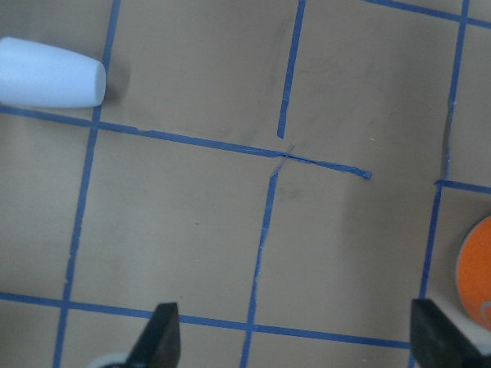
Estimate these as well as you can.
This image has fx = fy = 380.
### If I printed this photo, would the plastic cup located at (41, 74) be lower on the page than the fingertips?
no

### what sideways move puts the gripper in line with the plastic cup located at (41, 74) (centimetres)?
left by 26.6

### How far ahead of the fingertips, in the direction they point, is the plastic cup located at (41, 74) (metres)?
0.281

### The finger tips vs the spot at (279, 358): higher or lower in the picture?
higher

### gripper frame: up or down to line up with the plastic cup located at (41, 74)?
up

